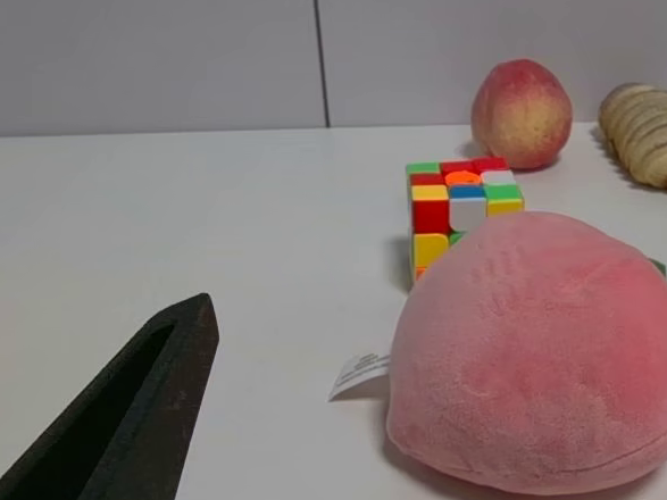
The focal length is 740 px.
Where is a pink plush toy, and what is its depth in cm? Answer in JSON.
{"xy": [550, 357], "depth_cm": 23.5}
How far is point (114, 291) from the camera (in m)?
0.42
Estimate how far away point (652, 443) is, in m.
0.24
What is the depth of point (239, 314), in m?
0.40
